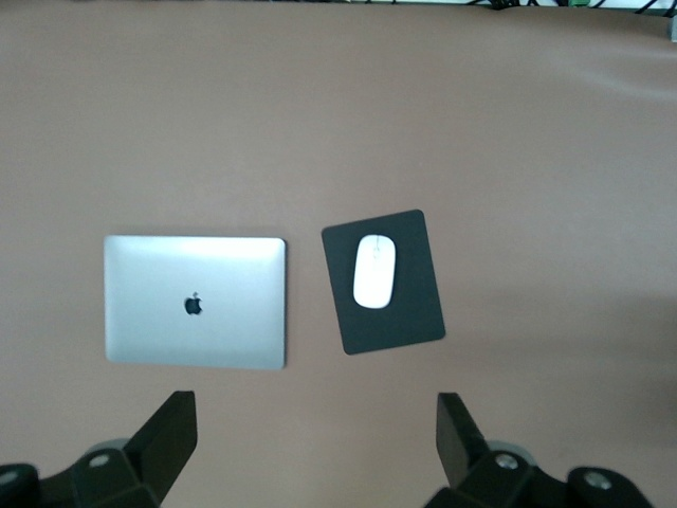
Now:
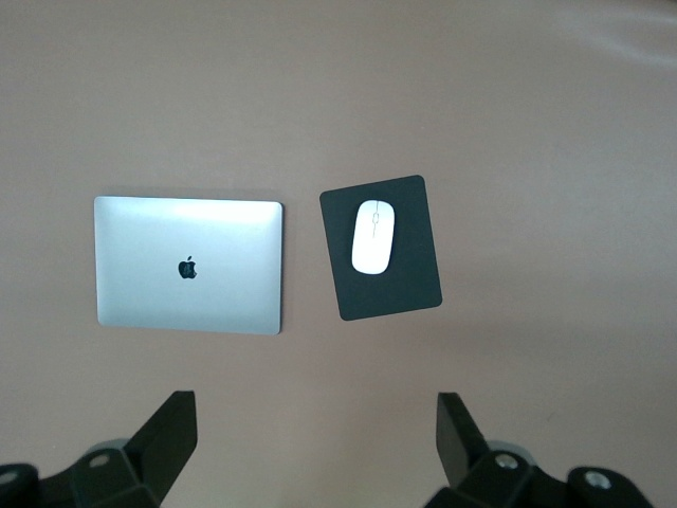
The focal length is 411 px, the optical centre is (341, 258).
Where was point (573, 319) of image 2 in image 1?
[580, 350]
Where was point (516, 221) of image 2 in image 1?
[517, 253]
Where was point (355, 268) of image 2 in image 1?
[358, 302]
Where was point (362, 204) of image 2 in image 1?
[362, 239]
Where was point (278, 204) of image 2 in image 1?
[281, 241]
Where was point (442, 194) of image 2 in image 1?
[442, 227]
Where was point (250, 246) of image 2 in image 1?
[254, 282]
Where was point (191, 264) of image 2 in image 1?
[197, 300]
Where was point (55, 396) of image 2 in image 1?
[63, 433]
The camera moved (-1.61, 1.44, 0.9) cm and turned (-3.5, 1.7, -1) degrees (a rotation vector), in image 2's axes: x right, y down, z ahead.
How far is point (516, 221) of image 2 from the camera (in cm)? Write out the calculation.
In image 1: (517, 253)
Lens distortion: small
Corrected for the turn = (517, 253) rotated by (3.5, -1.7, 1) degrees = (503, 231)
Parallax in x = 503 − 516 = -13 px
Pixels from centre = 503 − 341 = 162 px
Depth = (focal length × move right − pixels from centre × move ahead) / parallax = (411 × (-1.61) − 162 × 0.9) / (-13) = (-661.71 − 145.8) / (-13) = -807.51 / (-13) = 62.1 cm
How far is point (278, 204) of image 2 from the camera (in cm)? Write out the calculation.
In image 1: (281, 241)
Lens distortion: small
Corrected for the turn = (281, 241) rotated by (3.5, -1.7, 1) degrees = (269, 214)
Parallax in y = 214 − 204 = 10 px
Pixels from centre = 214 − 258 = -44 px
Depth = (focal length × move down − pixels from centre × move ahead) / parallax = (411 × 1.44 − (-44) × 0.9) / 10 = (591.84 − (-39.6)) / 10 = 631.44 / 10 = 63.1 cm
